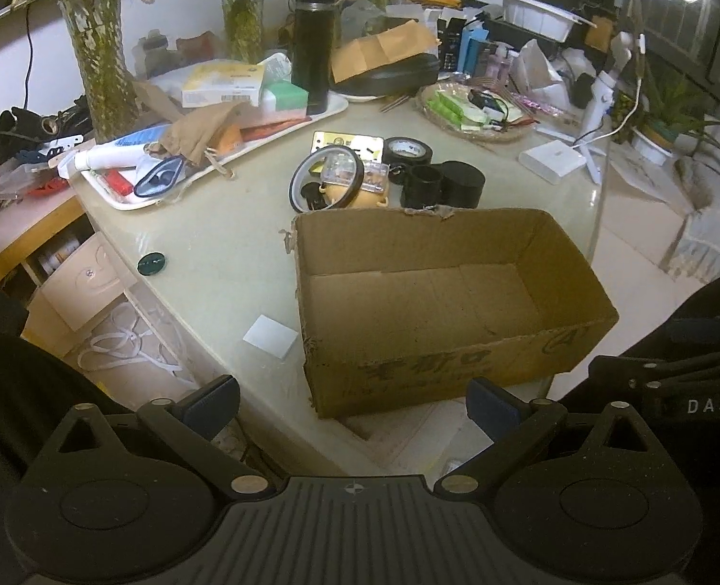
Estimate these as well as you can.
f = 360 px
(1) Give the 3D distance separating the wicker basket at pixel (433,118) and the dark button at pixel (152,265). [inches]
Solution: The distance is about 20.2 inches.
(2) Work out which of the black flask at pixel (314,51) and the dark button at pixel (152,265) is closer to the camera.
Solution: The dark button.
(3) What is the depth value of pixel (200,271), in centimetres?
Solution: It's 31.8 centimetres away.
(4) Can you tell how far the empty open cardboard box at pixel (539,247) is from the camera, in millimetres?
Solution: That's 312 millimetres.
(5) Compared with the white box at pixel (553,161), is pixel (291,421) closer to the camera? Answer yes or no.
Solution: Yes.
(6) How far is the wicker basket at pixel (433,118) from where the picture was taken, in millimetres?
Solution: Depth: 573 millimetres.
